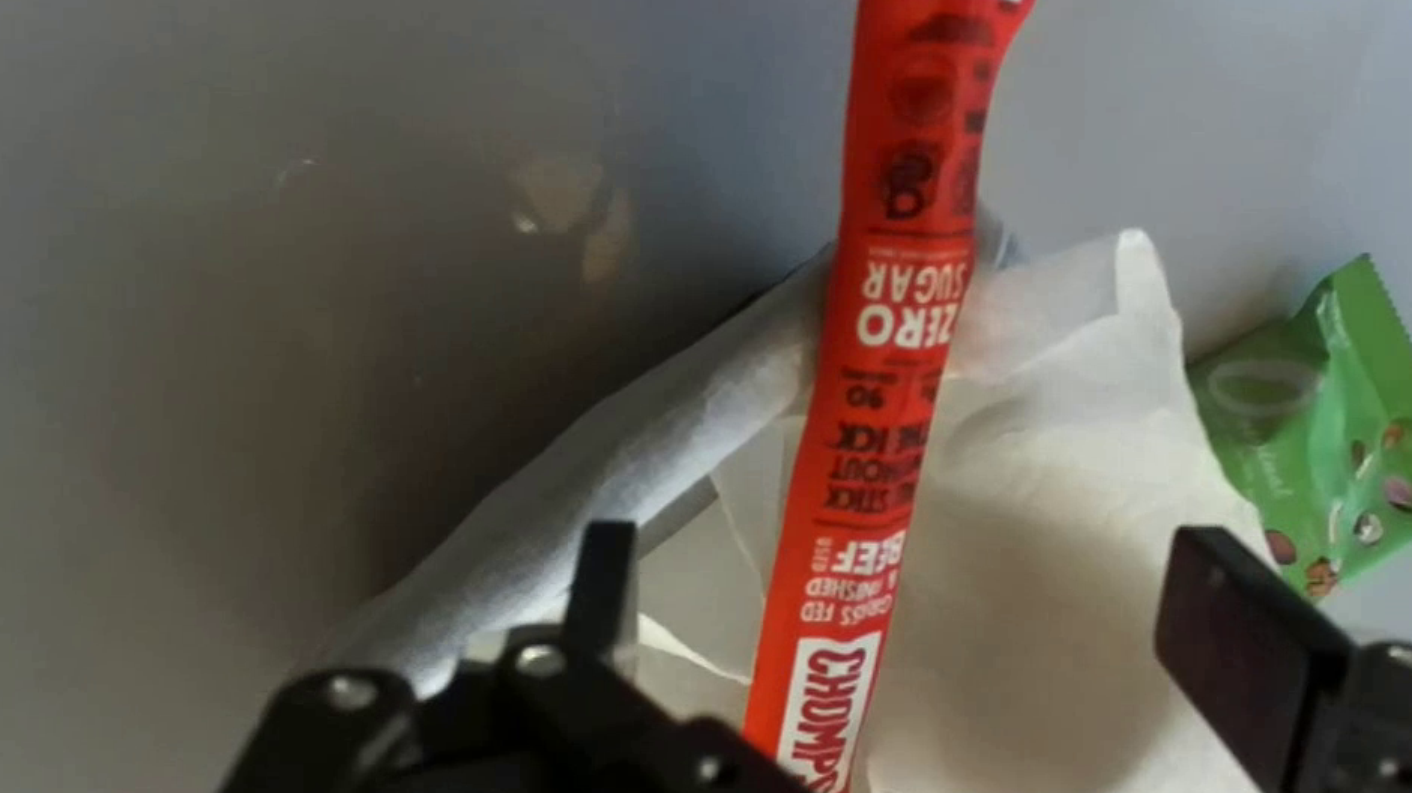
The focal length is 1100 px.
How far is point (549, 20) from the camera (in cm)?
26.8
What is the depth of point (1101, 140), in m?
0.31
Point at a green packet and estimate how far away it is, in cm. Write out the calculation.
Location: (1331, 436)
Edges: (1276, 323), (1390, 551)
Apparent size = √((1390 - 1276)² + (551 - 323)²) = 255 px
Physical size ≈ 7.8 cm
Depth = focal length × physical size / apparent size = 1100 × 7.8 / 255 = 33.6 cm
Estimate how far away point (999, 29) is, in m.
0.18
